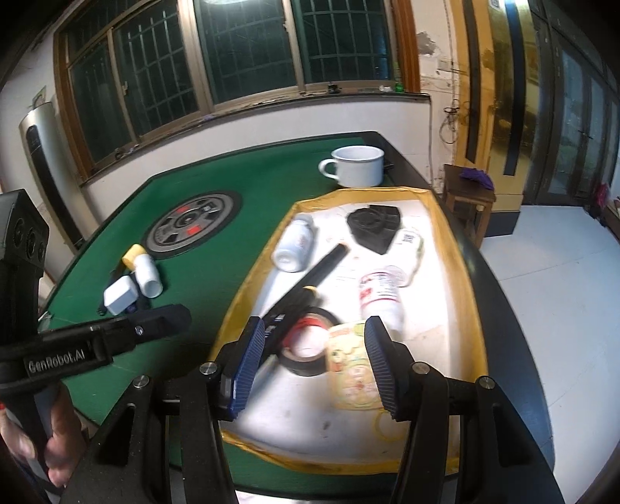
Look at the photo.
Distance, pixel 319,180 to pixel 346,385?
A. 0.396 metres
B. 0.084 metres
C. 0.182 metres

A

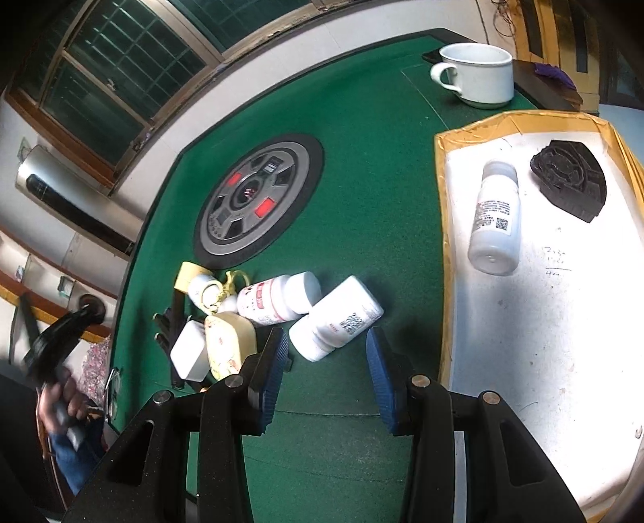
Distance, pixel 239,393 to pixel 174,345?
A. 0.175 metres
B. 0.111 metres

A

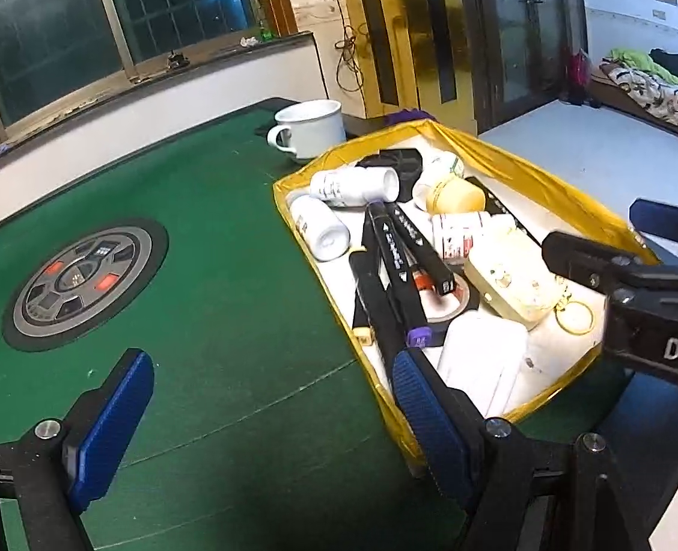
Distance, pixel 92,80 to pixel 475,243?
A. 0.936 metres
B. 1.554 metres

B

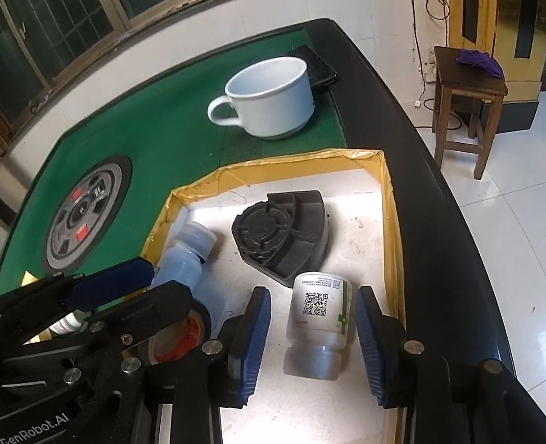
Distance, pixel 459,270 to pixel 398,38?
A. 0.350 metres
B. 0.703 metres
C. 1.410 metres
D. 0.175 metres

C

